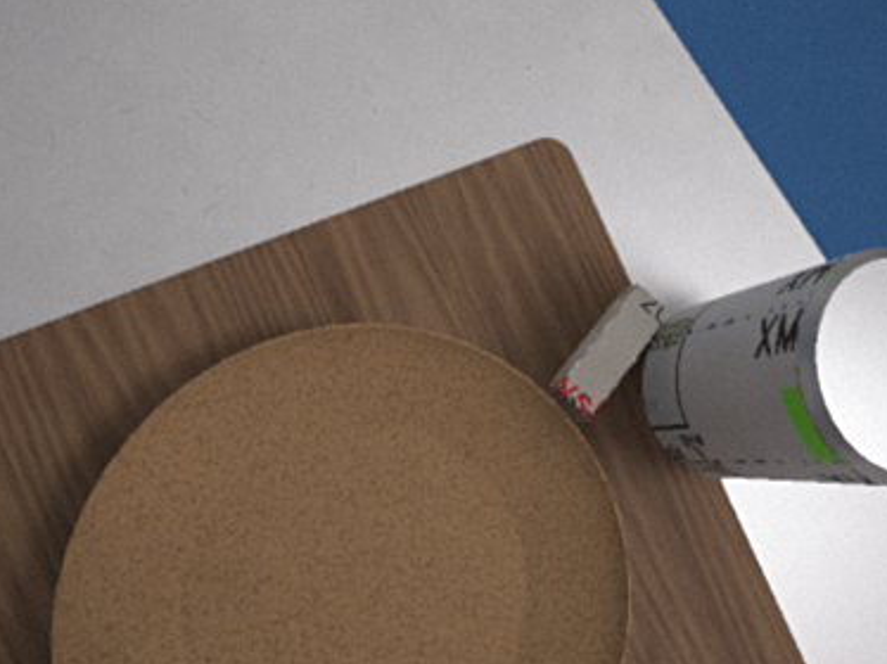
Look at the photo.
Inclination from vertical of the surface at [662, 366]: 0°
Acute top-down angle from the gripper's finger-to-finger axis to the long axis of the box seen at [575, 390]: 51°
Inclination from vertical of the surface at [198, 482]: 68°
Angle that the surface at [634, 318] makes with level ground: 1°
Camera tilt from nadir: 15°
